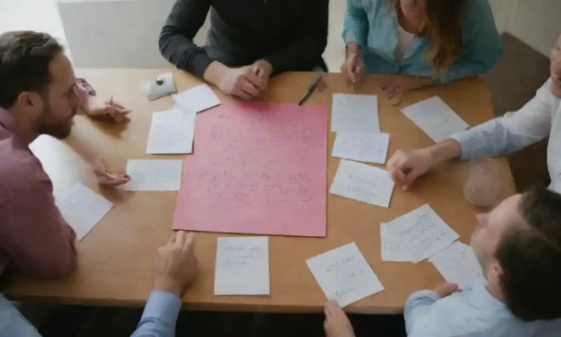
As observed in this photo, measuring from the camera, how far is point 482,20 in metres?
1.52

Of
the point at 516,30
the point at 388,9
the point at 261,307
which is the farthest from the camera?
the point at 516,30

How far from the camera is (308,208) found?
124cm

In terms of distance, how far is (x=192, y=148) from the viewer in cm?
138

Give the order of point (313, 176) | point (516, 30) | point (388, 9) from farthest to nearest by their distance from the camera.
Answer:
point (516, 30)
point (388, 9)
point (313, 176)

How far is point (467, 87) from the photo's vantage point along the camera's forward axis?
60.9 inches

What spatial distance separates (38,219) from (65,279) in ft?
0.56

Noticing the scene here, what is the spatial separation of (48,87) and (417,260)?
36.2 inches

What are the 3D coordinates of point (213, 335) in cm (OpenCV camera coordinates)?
(-20, 50, 158)

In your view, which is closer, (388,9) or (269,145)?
(269,145)

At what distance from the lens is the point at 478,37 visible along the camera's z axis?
155cm

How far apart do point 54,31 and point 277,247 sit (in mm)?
2226

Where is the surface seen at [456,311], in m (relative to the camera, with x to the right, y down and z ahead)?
(0.34, 0.27, 1.01)

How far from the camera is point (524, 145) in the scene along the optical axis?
139cm

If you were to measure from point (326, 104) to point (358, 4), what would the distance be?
1.42ft

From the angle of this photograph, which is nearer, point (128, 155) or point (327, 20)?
point (128, 155)

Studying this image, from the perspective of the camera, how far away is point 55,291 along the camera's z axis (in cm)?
111

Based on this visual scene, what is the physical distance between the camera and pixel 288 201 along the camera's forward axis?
125cm

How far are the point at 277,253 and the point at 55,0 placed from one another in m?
2.52

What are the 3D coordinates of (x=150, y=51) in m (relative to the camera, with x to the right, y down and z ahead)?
(-0.61, -0.55, 2.49)

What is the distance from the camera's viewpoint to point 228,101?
1.51 m

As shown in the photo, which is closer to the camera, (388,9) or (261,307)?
(261,307)

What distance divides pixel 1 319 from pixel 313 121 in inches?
34.1
